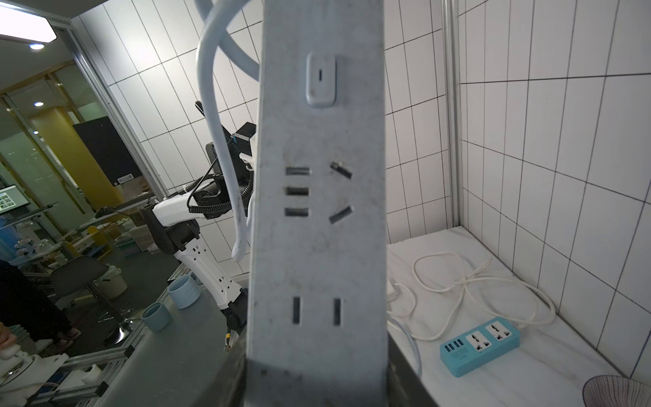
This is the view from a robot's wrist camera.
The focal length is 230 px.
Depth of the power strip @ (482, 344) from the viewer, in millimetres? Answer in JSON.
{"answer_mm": 476}
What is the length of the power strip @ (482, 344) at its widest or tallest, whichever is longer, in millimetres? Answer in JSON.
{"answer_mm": 170}
